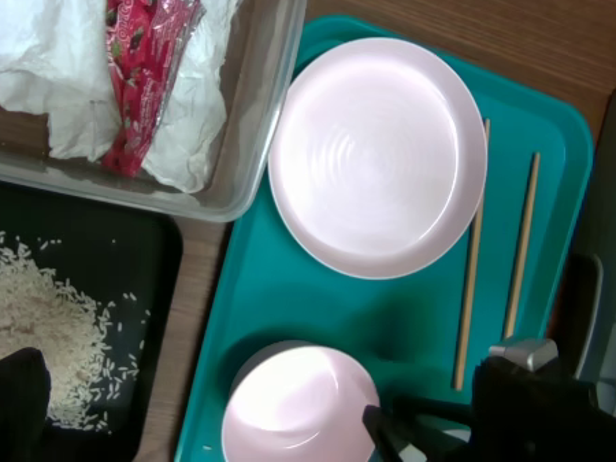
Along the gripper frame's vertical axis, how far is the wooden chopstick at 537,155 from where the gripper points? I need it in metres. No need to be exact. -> 0.05 m down
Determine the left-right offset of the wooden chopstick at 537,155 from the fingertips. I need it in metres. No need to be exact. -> 0.25 m to the right
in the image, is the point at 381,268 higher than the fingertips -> yes
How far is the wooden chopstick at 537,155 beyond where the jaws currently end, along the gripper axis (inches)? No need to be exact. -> 12 in
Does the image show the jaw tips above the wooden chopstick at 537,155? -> no
